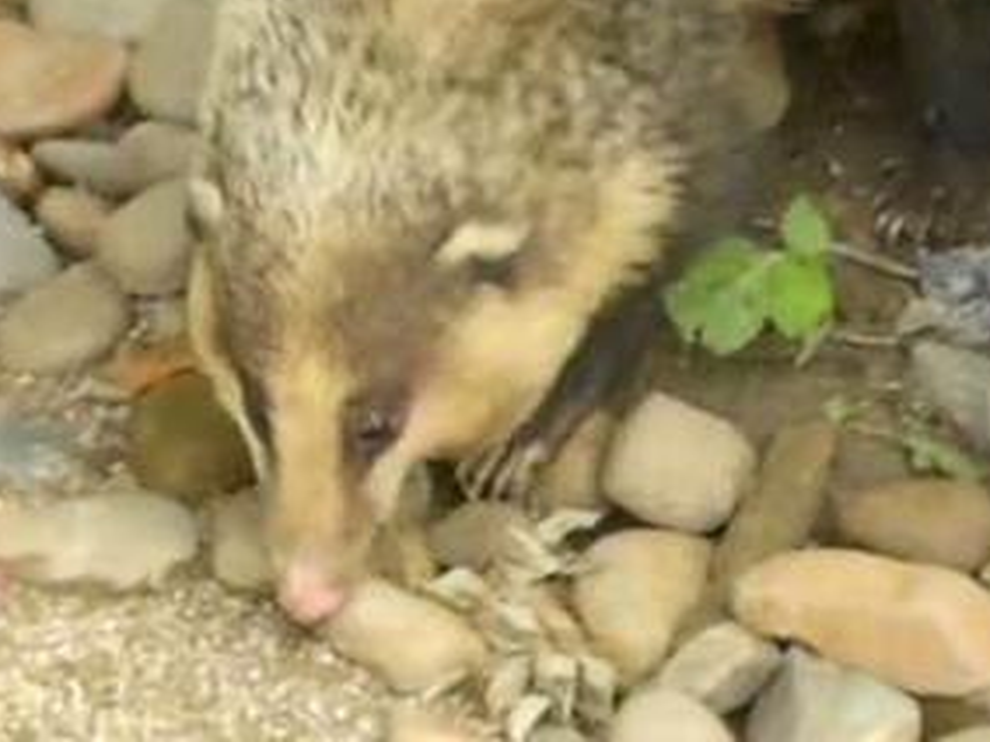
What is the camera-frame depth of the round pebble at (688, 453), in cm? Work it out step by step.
Opposite edges: (611, 437), (746, 491)
Actual span across the view ≈ 14.4 cm
Span in the image = √((746 − 611)² + (491 − 437)²) = 145 px
Focal length ≈ 4450 px
Distance from the camera = focal length × actual span ÷ span in the image = 4450 × 14.4 ÷ 145 = 441.9 cm
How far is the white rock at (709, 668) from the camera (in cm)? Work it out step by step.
Opposite edges: (678, 645), (761, 689)
Actual span across the view ≈ 8.7 cm
Span in the image = √((761 − 678)² + (689 − 645)²) = 94 px
Distance from the camera = focal length × actual span ÷ span in the image = 4450 × 8.7 ÷ 94 = 411.9 cm
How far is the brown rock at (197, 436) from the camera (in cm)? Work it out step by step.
Opposite edges: (156, 381), (205, 499)
Actual span across the view ≈ 12.5 cm
Span in the image = √((205 − 156)² + (499 − 381)²) = 128 px
Distance from the camera = focal length × actual span ÷ span in the image = 4450 × 12.5 ÷ 128 = 434.6 cm
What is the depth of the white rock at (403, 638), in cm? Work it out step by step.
Opposite edges: (351, 594), (470, 675)
Actual span across the view ≈ 13.4 cm
Span in the image = √((470 − 351)² + (675 − 594)²) = 144 px
Distance from the camera = focal length × actual span ÷ span in the image = 4450 × 13.4 ÷ 144 = 414.1 cm
